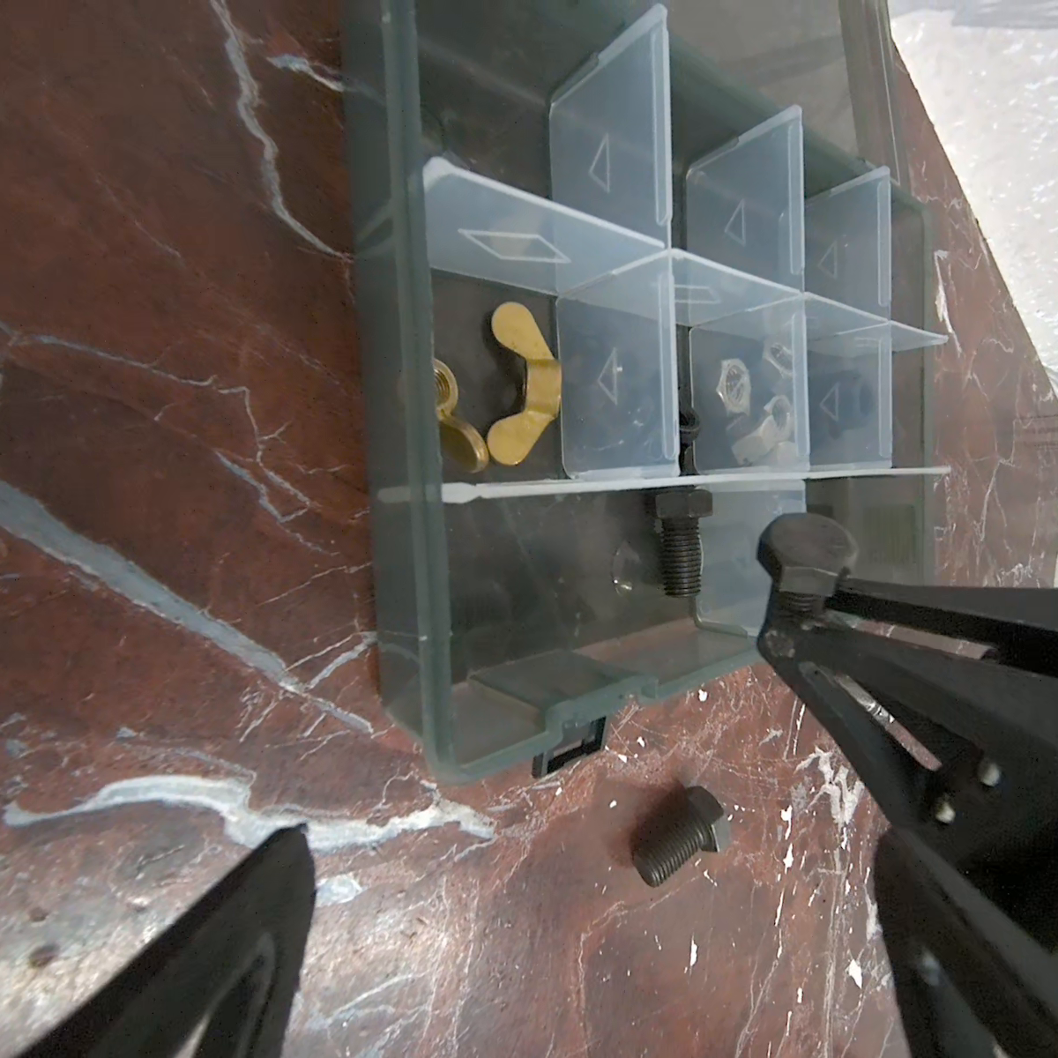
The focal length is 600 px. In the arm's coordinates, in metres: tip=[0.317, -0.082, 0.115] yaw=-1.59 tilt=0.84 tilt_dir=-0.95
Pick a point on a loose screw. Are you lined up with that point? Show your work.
Loose screw: at (676, 847)
Spot straight below the gripper: (423, 759)
Error right in the picture ≈ 0.128 m
Error up in the picture ≈ -0.075 m
Picture right, in the arm's axes = (cos(yaw), sin(yaw)) = (cos(-1.59), sin(-1.59)) = (-0.019, -1.000)
Picture up, in the arm's axes = (-sin(yaw), cos(yaw)) = (1.000, -0.019)
Move = error right × picture right + error up × picture up = 0.128 × (-0.019, -1.000) + (-0.075) × (1.000, -0.019) = (-0.077, -0.127) m
Target = tip + move = (0.317, -0.082) + (-0.077, -0.127) = (0.240, -0.209) m
Length of the move = √((-0.077)² + (-0.127)²) = 0.149 m
Lined up (within 0.02 m)? 0.149 ≥ 0.02, so no
